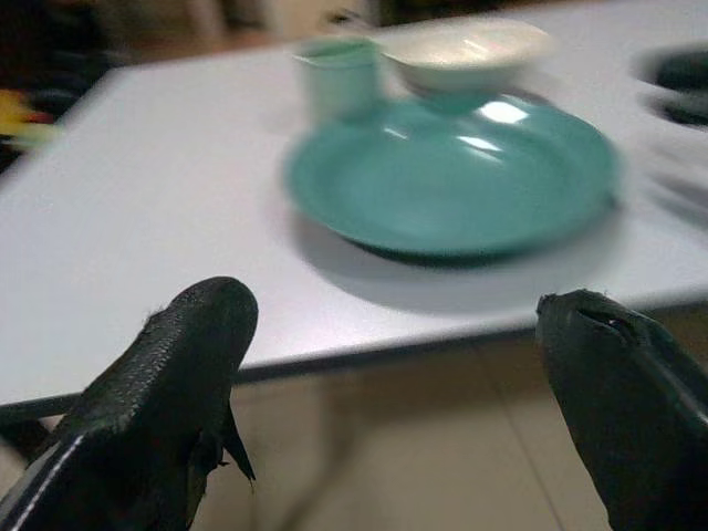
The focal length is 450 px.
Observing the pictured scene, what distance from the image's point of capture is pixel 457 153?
1.263ft

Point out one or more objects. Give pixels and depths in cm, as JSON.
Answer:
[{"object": "plate", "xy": [454, 170], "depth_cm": 37.1}]

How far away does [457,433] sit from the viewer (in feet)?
2.82

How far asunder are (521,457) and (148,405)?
0.89m

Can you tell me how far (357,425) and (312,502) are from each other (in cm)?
15.9

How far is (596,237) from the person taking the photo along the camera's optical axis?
0.29 meters

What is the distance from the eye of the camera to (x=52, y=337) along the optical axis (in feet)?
0.91

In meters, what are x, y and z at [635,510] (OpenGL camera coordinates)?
(0.041, -0.037, -0.069)

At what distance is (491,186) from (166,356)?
31.7 cm

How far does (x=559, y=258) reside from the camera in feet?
0.92

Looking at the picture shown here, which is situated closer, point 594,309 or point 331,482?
point 594,309

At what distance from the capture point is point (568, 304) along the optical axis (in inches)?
3.50

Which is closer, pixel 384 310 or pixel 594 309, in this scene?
pixel 594 309

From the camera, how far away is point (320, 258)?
0.991ft

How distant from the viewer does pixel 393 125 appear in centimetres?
40.9

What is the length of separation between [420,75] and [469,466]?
2.285 feet

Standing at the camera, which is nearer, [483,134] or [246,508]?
[483,134]

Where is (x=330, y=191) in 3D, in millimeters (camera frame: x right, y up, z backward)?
(-24, 56, -344)
